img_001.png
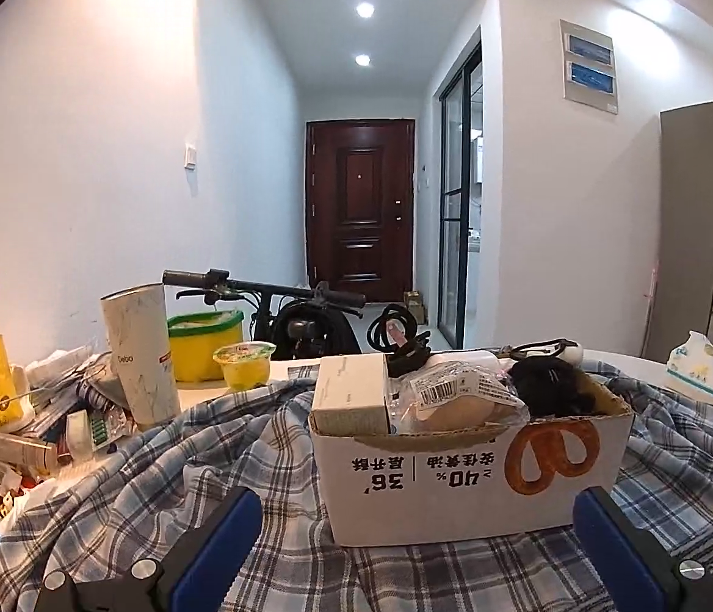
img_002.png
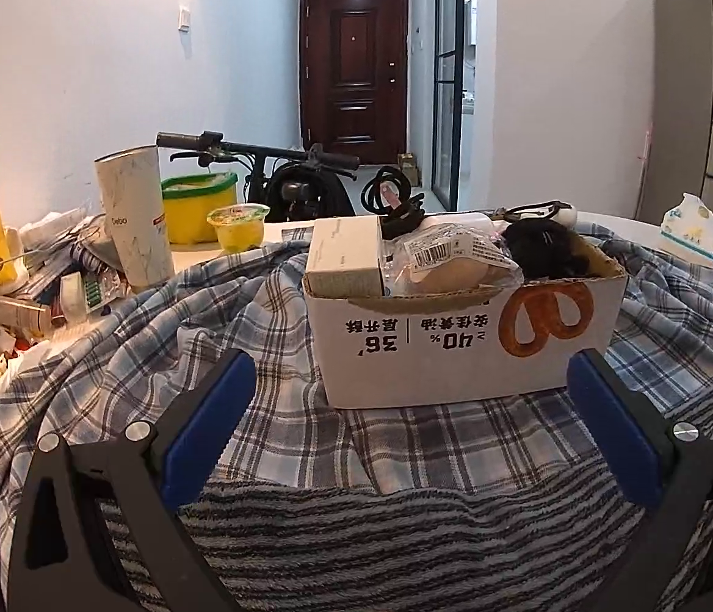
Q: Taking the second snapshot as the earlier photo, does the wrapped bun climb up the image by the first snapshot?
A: no
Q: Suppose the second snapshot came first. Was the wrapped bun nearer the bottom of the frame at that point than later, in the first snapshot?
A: no
